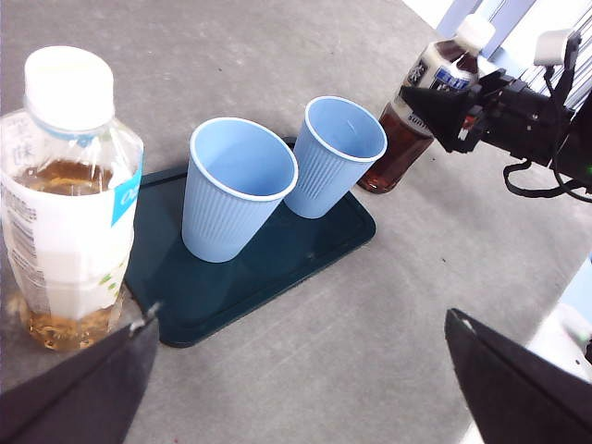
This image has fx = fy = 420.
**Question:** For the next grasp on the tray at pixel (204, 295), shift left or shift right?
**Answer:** Left, as far as I can tell.

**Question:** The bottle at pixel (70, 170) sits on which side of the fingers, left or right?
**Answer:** Left.

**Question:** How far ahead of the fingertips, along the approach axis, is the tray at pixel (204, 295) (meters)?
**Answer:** 0.209 meters from the fingertips.

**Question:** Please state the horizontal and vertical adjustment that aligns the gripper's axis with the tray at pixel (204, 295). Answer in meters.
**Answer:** Go 0.085 meters left and 0.113 meters down.

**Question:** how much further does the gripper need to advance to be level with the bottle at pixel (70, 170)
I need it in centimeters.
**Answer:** About 7.0 centimeters.

